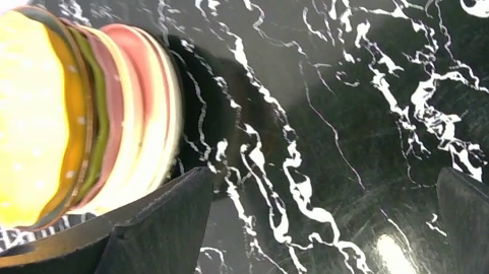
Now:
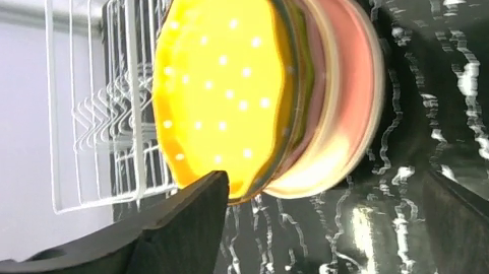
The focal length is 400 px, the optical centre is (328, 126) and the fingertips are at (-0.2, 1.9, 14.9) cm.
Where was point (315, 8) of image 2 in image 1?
[101, 33]
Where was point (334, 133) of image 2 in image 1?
[146, 127]
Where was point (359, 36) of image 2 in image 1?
[147, 47]
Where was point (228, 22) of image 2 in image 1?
[21, 63]
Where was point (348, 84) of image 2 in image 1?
[146, 85]
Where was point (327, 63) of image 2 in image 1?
[119, 67]
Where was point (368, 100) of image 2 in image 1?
[165, 92]
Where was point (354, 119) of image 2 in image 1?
[159, 111]
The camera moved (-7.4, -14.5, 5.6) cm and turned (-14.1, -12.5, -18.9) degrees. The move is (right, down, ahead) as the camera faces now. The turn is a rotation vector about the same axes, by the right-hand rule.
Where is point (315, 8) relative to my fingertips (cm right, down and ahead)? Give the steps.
Same point in image 1: (101, 33)
Lens distortion: small
Without the rotation = (101, 33) rotated by (14.1, 12.5, 18.9) degrees = (244, -123)
Shift in y = -123 - 8 = -131 px
Pixels from centre = -123 - 126 = -249 px
Depth = (focal length * move down - pixels from centre * move ahead) / shift = (400 * (-14.5) - (-249) * 5.6) / (-131) = (-5800 - (-1394.4)) / (-131) = -4405.6 / (-131) = 33.6 cm
Right of the camera = (x - centre x) * depth / focal length = (315 - 328) * 33.6 / 400 = -1.1 cm
Down from the camera = (y - centre y) * depth / focal length = (8 - 126) * 33.6 / 400 = -9.9 cm
Offset = (right, down, depth) - fingertips = (-1.1, -9.9, 33.6) - (-0.2, 1.9, 14.9) = (-0.9, -11.8, 18.7) cm
Between the fingers? no
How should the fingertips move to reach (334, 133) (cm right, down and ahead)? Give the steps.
Same point in image 1: (146, 127)
Lens distortion: small
Without the rotation = (146, 127) rotated by (14.1, 12.5, 18.9) degrees = (261, -13)
Shift in y = -13 - 133 = -146 px
Pixels from centre = -13 - 126 = -139 px
Depth = (focal length * move down - pixels from centre * move ahead) / shift = (400 * (-14.5) - (-139) * 5.6) / (-146) = (-5800 - (-778.4)) / (-146) = -5021.6 / (-146) = 34.4 cm
Right of the camera = (x - centre x) * depth / focal length = (334 - 328) * 34.4 / 400 = 0.5 cm
Down from the camera = (y - centre y) * depth / focal length = (133 - 126) * 34.4 / 400 = 0.6 cm
Offset = (right, down, depth) - fingertips = (0.5, 0.6, 34.4) - (-0.2, 1.9, 14.9) = (0.7, -1.3, 19.5) cm
Between the fingers? no
